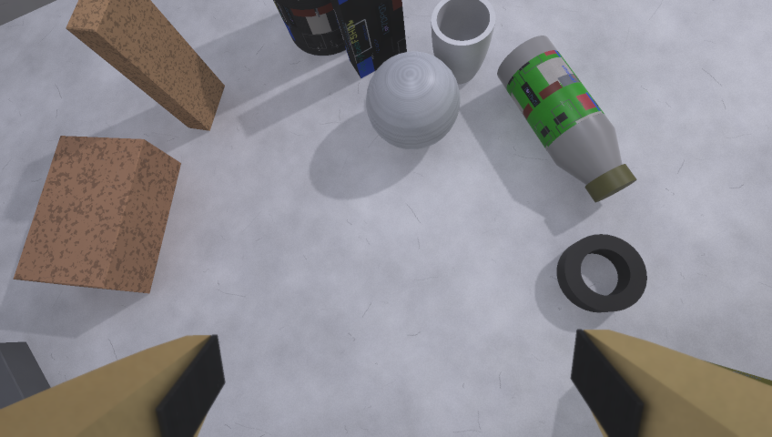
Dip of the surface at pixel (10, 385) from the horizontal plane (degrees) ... 2°
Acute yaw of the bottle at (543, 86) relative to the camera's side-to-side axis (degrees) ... 65°
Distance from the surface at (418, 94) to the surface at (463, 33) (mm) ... 102 mm
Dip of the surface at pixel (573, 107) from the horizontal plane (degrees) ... 6°
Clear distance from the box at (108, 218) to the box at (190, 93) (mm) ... 34 mm
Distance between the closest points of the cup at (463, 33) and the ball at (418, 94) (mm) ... 7 mm
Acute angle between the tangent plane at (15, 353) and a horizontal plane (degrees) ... 90°
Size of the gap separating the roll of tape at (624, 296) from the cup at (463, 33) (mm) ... 155 mm
